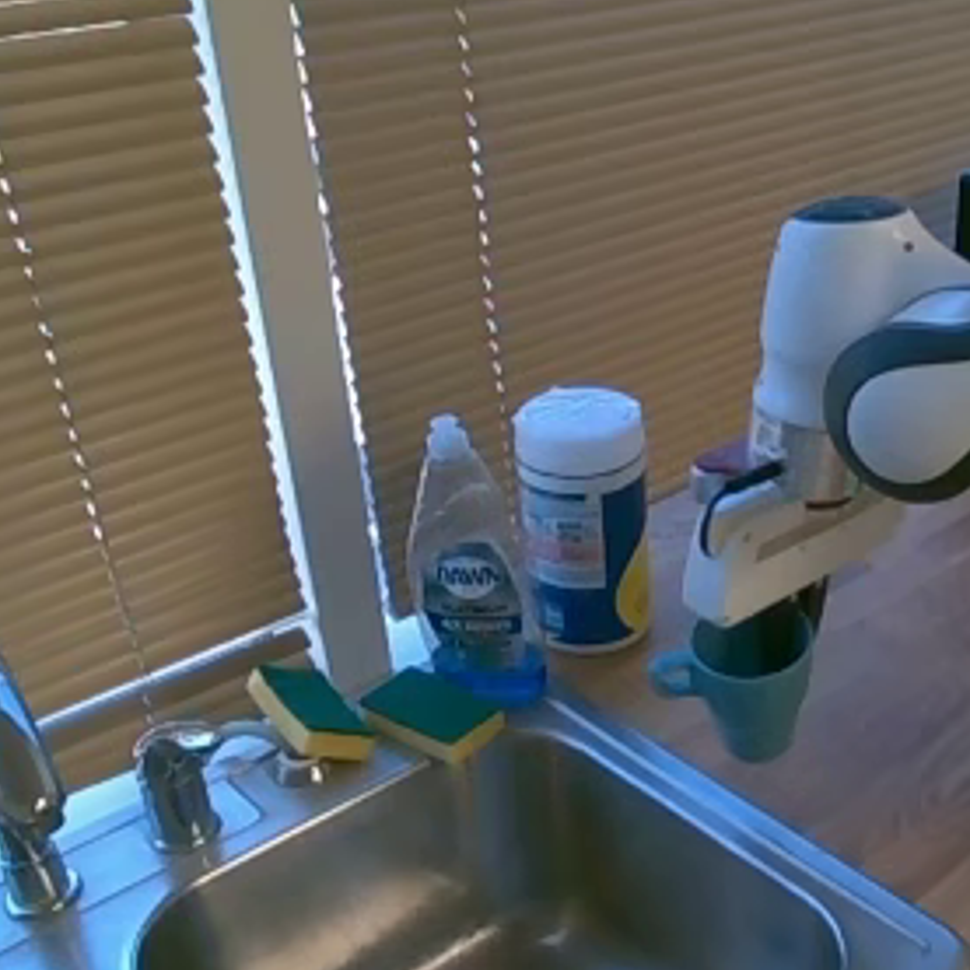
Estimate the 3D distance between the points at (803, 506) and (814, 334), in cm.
11.8
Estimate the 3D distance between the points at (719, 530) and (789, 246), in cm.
17.2
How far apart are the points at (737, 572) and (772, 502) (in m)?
0.049
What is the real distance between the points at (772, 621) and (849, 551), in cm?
7.1
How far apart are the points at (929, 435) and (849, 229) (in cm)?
14.6
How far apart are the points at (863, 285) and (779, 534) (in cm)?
16.7
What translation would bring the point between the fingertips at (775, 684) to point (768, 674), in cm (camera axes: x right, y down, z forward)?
-0.6, -0.8, -1.3
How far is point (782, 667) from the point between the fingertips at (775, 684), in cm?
3.1
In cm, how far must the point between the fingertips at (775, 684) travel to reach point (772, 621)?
6.5
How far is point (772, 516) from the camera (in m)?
0.868
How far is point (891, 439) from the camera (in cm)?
73.3
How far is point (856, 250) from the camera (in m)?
0.800
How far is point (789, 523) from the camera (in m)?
0.887
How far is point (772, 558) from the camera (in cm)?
88.8
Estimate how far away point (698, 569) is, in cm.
86.5
